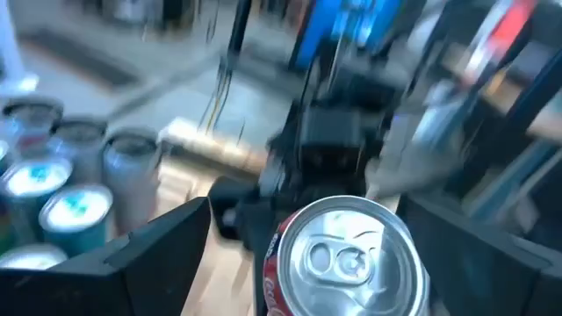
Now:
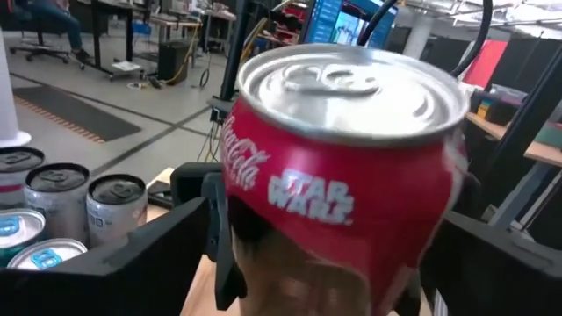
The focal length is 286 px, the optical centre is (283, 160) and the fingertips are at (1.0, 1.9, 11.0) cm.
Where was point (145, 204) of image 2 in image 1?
[157, 162]
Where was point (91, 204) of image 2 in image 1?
[109, 160]
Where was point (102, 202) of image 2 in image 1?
[118, 159]
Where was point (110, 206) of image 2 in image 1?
[125, 163]
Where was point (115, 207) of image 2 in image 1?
[130, 164]
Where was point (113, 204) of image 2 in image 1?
[128, 161]
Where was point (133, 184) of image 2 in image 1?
[145, 145]
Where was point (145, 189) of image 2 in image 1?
[156, 148]
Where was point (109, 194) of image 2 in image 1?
[124, 152]
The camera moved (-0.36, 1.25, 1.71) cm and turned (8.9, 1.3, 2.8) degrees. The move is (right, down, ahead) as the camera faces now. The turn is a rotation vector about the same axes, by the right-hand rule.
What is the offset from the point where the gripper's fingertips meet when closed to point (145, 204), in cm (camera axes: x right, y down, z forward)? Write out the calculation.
Match in image 1: (157, 162)
Lens distortion: small, but the shift is too small to rely on once the turn is undone
Depth by eye ≈ 31.1 cm
Right of the camera ≈ -15.2 cm
Down from the camera ≈ 4.9 cm
From the fingertips = (right, down, depth) - fingertips = (-15.2, 4.9, 31.1) - (1.0, 1.9, 11.0) = (-16.2, 3.0, 20.1) cm
Between the fingers? no
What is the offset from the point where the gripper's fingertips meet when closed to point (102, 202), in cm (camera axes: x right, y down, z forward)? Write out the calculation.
Match in image 1: (118, 159)
Lens distortion: small, but the shift is too small to rely on once the turn is undone
Depth by eye ≈ 27.9 cm
Right of the camera ≈ -17.9 cm
Down from the camera ≈ 4.1 cm
From the fingertips = (right, down, depth) - fingertips = (-17.9, 4.1, 27.9) - (1.0, 1.9, 11.0) = (-18.9, 2.2, 16.9) cm
Between the fingers? no
